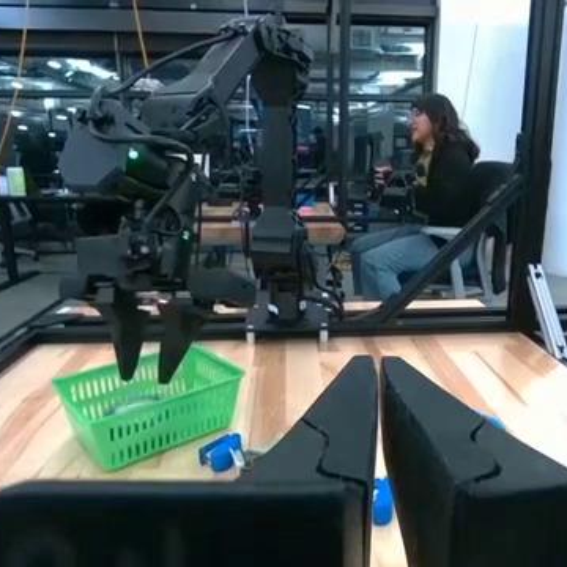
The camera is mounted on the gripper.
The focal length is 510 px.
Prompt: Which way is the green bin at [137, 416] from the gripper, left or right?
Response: left

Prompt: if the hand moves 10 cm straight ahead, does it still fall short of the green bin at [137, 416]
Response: Yes

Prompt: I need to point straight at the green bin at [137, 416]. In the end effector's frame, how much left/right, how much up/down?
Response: Left: 17.9 cm; down: 19.8 cm

